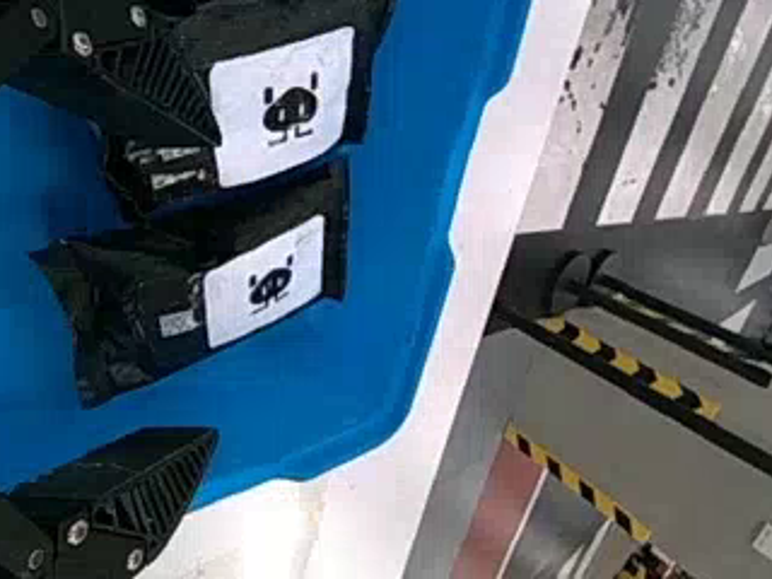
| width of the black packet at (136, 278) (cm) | 6 |
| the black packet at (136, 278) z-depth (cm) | 19 |
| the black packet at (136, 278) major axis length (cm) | 13 |
